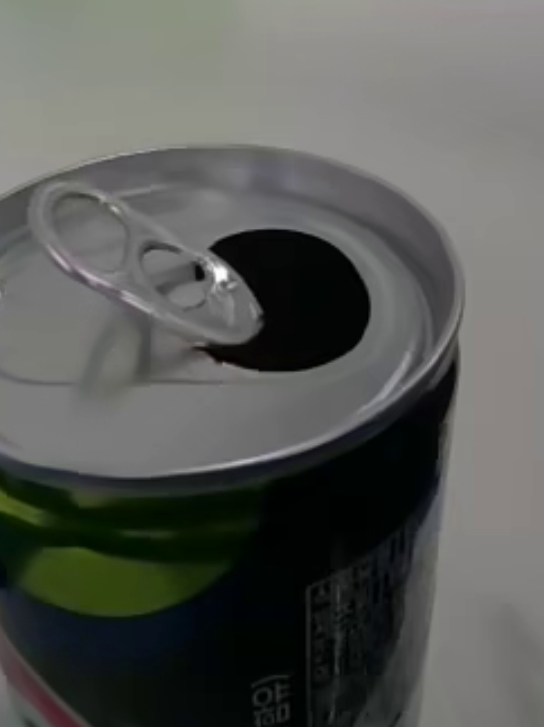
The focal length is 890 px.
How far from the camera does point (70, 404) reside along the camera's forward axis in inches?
2.89

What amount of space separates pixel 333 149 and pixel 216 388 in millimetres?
265

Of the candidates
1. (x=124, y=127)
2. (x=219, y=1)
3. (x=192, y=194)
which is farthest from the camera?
(x=219, y=1)

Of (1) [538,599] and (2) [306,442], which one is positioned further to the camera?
(1) [538,599]

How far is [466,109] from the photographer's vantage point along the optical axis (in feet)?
1.14

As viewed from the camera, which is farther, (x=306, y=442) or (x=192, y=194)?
(x=192, y=194)

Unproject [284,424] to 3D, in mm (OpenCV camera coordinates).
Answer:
(1, 5, 70)

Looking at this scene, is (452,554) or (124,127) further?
(124,127)

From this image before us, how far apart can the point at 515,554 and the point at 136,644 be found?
124mm

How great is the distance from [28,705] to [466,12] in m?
0.43

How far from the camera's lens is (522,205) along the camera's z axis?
289 millimetres

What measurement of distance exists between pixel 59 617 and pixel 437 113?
30.6 centimetres

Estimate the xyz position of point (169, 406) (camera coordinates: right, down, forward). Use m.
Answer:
(-0.008, 0.003, 0.073)

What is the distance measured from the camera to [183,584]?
72 mm

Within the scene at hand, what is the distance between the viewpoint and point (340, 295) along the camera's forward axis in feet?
0.28

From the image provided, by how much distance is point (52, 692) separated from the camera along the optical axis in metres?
0.09

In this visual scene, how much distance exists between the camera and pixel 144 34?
1.421 feet

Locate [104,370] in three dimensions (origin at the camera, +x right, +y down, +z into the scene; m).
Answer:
(-0.014, 0.000, 0.077)

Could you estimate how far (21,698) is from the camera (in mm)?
96

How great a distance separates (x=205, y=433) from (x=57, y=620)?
0.074 feet

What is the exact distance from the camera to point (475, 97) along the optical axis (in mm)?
356

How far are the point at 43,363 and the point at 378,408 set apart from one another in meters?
0.03

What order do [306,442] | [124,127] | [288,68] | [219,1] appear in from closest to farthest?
[306,442]
[124,127]
[288,68]
[219,1]
